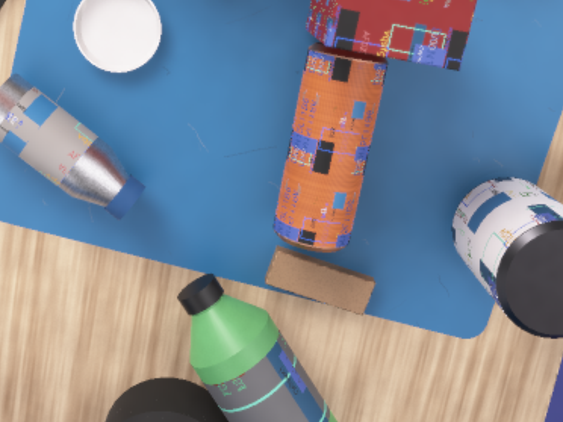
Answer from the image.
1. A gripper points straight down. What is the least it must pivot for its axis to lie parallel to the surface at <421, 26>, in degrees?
90 degrees.
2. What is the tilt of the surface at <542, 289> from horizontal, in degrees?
0 degrees.
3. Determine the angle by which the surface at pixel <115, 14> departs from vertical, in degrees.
90 degrees.
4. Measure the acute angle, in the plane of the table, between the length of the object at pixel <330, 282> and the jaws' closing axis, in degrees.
20 degrees.
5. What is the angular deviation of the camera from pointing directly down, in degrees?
17 degrees.
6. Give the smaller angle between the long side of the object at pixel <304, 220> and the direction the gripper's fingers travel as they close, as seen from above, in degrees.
79 degrees.
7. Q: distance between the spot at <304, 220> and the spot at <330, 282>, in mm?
73 millimetres.
